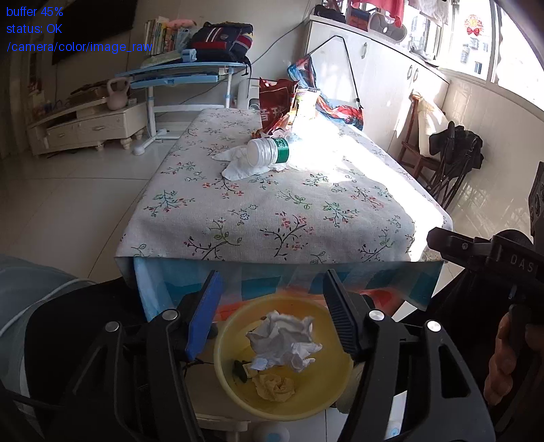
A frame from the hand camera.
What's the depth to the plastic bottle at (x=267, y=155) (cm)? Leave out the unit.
26
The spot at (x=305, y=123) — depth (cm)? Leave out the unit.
32
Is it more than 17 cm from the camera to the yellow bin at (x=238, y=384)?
Yes
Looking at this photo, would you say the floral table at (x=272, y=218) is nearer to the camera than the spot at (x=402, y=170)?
Yes
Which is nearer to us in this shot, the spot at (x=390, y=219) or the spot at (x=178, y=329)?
spot at (x=178, y=329)
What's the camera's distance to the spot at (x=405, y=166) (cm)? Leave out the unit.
140
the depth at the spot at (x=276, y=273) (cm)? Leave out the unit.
27
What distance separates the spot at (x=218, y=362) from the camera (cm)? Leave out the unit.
24
